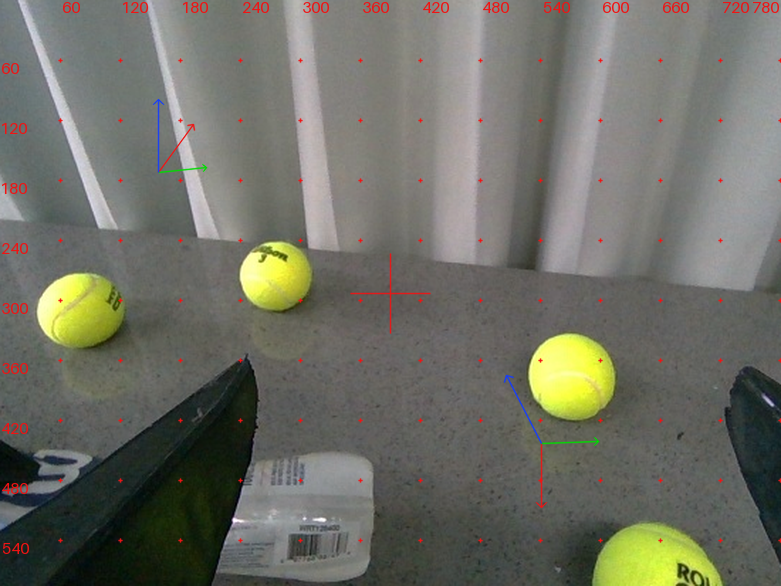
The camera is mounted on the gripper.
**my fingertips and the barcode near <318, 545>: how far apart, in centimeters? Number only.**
25.3

